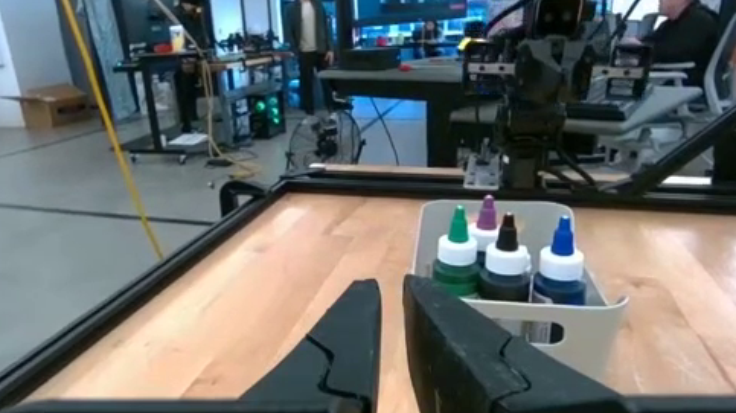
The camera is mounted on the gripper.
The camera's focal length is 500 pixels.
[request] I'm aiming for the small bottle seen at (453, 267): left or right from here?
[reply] The small bottle seen at (453, 267) lies to the gripper's right.
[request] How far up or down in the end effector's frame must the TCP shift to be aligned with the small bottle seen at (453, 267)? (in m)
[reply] The gripper's vertical error to the small bottle seen at (453, 267), expressed in its own frame, is 0.104 meters down.
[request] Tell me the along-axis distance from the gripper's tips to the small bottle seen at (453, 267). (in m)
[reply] Depth-wise, along the approach, the small bottle seen at (453, 267) lies in front of the fingers by 0.212 meters.
